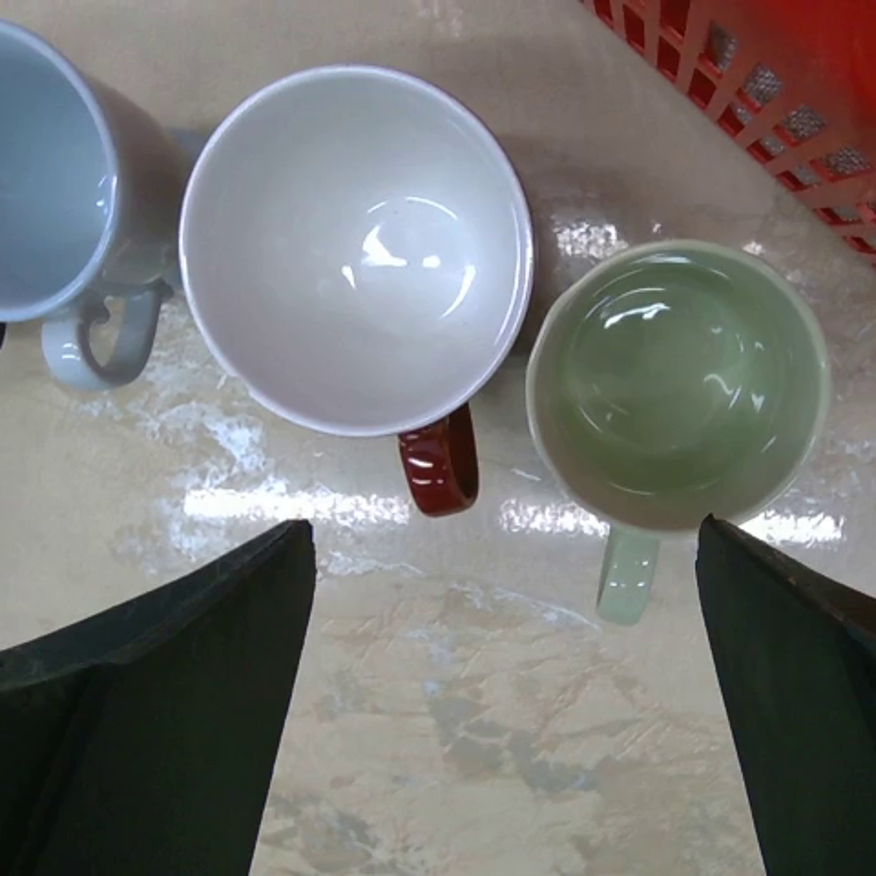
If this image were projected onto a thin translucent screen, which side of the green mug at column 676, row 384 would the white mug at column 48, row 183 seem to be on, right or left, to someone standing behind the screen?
right
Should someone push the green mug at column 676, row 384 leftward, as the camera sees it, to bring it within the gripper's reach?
yes
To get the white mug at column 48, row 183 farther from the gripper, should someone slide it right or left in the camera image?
left
